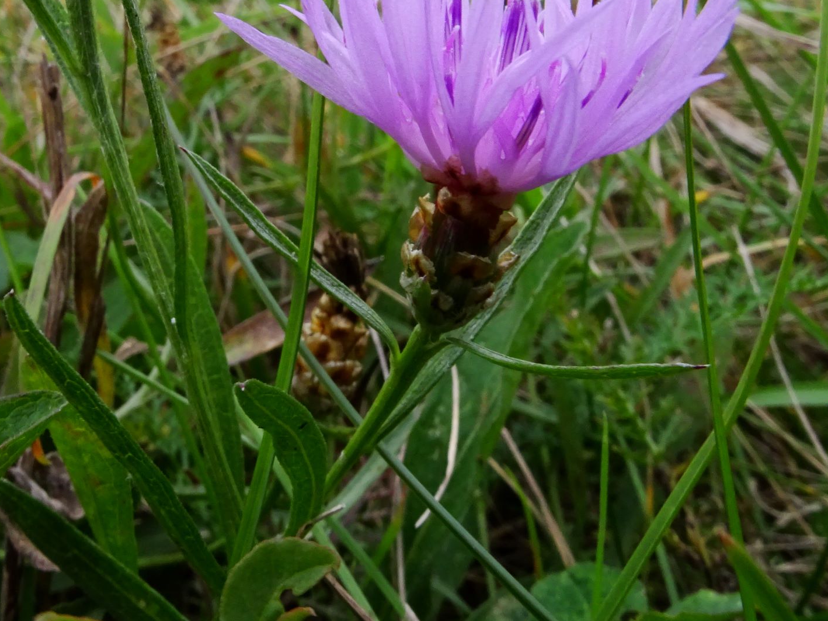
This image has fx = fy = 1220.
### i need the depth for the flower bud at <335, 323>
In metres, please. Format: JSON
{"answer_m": 0.14}

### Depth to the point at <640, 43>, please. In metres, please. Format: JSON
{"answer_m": 0.09}

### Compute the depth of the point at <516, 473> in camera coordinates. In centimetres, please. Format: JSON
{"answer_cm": 17}

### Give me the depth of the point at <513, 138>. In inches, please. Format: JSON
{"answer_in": 4}

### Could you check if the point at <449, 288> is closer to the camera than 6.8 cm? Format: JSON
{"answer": false}

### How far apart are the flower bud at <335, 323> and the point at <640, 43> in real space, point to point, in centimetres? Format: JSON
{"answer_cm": 6}

